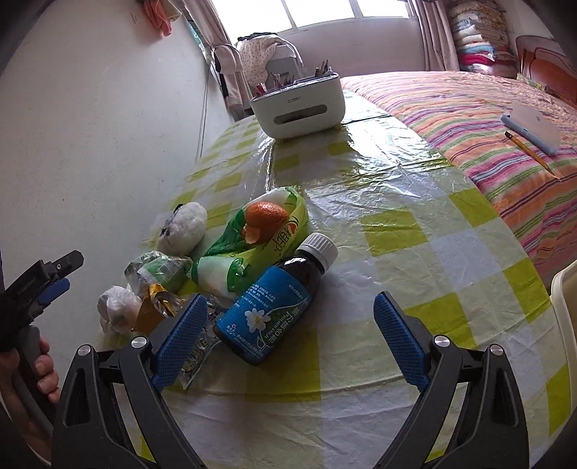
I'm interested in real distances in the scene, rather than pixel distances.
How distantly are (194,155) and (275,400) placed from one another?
1.069 m

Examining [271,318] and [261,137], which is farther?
[261,137]

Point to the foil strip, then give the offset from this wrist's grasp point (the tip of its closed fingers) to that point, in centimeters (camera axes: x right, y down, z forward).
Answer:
(197, 355), offset (-8.0, 6.5, 2.7)

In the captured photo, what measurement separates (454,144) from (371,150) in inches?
6.28

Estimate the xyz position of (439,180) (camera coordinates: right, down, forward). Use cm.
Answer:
(18.7, -7.0, 22.7)

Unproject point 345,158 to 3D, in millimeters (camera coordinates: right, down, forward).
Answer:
(89, -124, 332)

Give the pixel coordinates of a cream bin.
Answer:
(564,307)

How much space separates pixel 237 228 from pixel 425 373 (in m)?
0.218

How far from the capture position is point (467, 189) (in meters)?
0.199

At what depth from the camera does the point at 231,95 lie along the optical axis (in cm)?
135.3

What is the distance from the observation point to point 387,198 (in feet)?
0.767

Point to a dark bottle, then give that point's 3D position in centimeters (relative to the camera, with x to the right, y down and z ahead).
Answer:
[274, 303], at (-1.0, 4.4, 14.2)

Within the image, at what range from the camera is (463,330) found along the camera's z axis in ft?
0.364

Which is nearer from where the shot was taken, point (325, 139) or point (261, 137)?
point (325, 139)

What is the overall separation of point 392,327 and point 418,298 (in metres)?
0.077

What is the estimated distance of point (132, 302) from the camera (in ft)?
0.578

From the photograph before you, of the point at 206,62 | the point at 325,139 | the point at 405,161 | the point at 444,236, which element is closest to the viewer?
the point at 444,236

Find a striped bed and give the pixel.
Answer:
(469, 108)

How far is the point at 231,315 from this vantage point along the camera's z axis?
140 millimetres

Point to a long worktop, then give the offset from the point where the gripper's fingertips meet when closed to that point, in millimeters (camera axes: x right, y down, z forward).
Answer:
[379,231], offset (86, -41, 77)

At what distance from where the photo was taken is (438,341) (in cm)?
6.5

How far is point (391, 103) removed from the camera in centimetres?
52.3

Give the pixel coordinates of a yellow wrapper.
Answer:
(152, 310)
